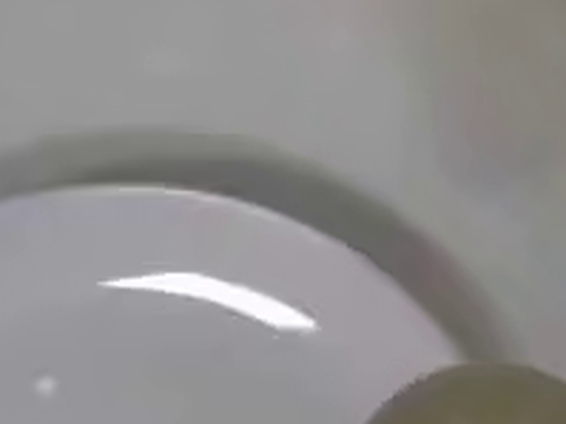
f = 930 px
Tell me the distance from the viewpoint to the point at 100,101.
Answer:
40 centimetres
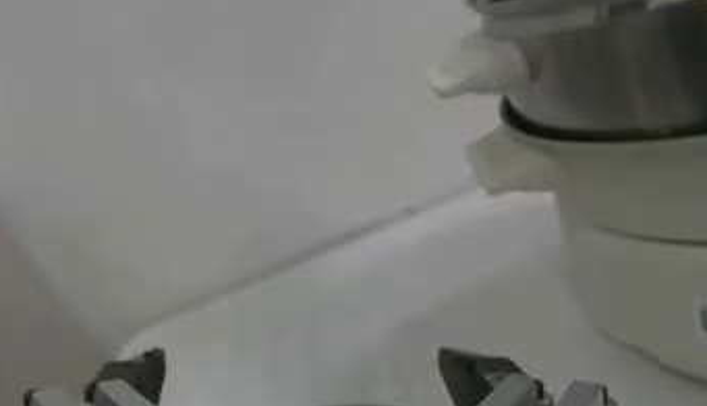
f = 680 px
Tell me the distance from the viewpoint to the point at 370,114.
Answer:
71 centimetres
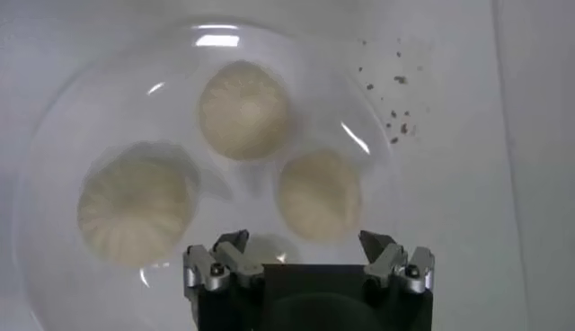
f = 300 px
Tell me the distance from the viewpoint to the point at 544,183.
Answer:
38 centimetres
